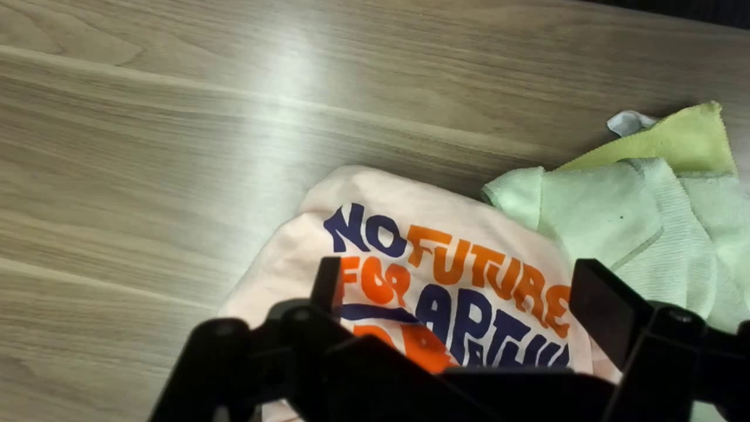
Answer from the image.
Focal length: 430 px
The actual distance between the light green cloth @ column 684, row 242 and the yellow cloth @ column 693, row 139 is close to 8.1cm.
